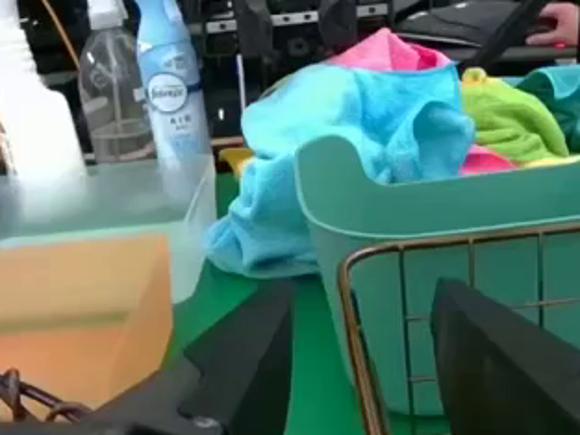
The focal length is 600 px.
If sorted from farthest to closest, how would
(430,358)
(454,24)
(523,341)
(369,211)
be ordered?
(454,24) → (369,211) → (430,358) → (523,341)

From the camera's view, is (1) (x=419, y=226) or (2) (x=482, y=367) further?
(1) (x=419, y=226)

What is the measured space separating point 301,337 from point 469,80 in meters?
0.398

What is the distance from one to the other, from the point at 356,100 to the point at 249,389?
0.404 meters

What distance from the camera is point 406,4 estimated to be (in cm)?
117.0

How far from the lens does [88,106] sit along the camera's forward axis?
0.646 m

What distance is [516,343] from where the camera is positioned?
0.256 ft

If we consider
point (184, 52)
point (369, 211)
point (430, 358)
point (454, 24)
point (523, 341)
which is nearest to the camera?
point (523, 341)

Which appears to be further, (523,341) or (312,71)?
(312,71)

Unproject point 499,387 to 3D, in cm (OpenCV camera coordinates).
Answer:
(2.6, 2.1, 7.5)

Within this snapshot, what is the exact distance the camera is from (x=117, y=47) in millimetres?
633

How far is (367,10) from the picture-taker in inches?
22.37

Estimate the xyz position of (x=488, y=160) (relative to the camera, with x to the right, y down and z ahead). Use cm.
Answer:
(16.5, -4.8, 49.7)

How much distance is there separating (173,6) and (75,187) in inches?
8.36

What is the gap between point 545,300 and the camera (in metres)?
0.259

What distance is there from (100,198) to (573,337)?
481mm

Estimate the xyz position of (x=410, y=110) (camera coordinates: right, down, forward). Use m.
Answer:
(0.091, -0.081, 0.451)

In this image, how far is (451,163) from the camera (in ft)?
1.519

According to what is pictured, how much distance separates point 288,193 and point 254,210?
29mm

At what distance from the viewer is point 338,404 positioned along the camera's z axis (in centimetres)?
33.9

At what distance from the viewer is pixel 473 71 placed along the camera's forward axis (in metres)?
0.673

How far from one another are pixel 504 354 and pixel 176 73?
568 millimetres

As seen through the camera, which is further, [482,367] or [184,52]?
[184,52]
